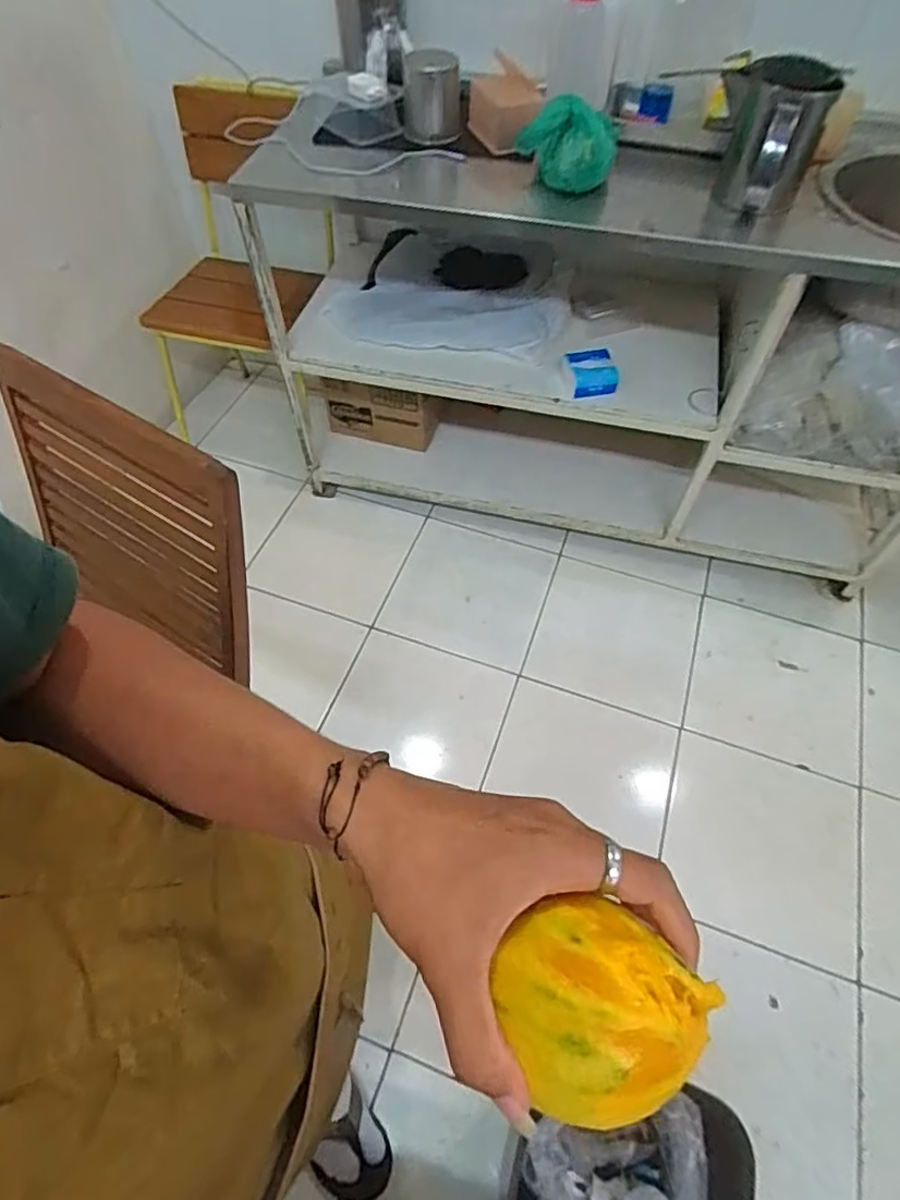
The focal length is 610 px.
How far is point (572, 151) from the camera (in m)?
1.039
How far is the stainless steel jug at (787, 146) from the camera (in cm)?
102.3
